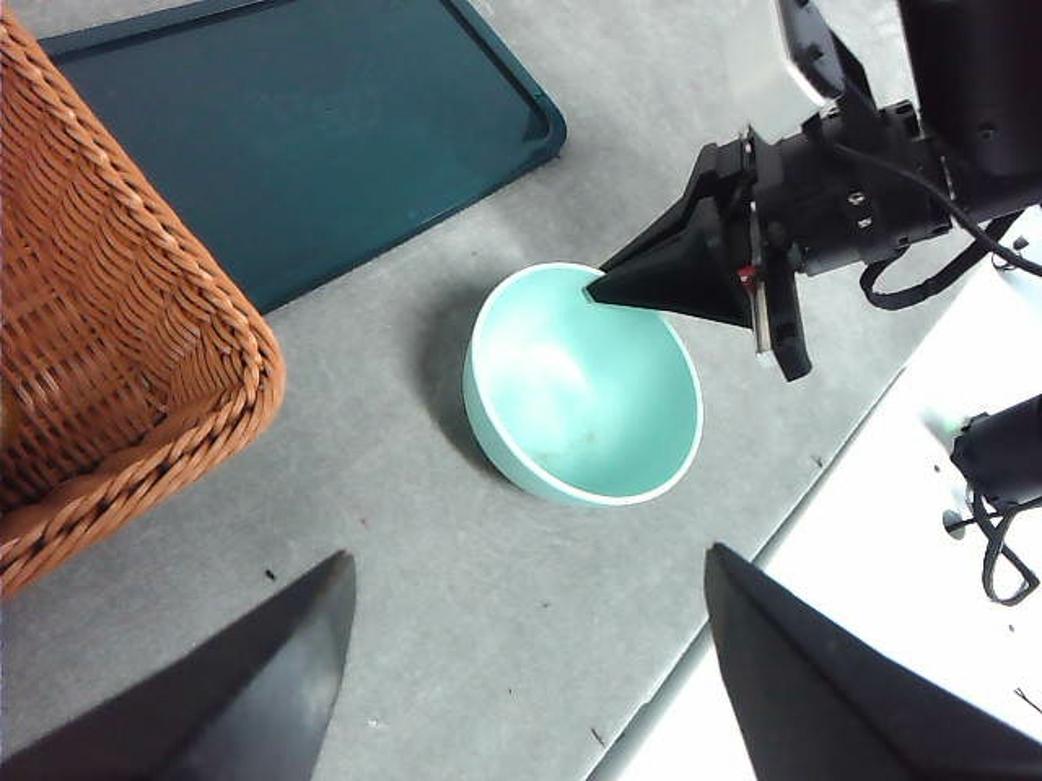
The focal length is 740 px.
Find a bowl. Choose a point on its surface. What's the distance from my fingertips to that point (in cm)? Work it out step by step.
Where the fingertips would meet: at (539, 568), depth ≈ 12.3 cm
Bowl: at (583, 383), depth ≈ 39.2 cm
Forward = object depth − fingertip depth = 39.2 − 12.3 = 26.9 cm
Right of the fingertips ≈ 2.6 cm
Down from the fingertips ≈ -3.4 cm
Straight-line distance = √(forward² + right² + down²) = √(26.9² + 2.6² + (-3.4)²) = 27.2 cm
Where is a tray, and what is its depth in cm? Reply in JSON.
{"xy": [293, 132], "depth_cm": 38.2}
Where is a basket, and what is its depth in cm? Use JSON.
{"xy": [98, 324], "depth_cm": 29.8}
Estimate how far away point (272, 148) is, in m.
0.37
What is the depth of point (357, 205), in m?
0.38
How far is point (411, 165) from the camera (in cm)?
40.6
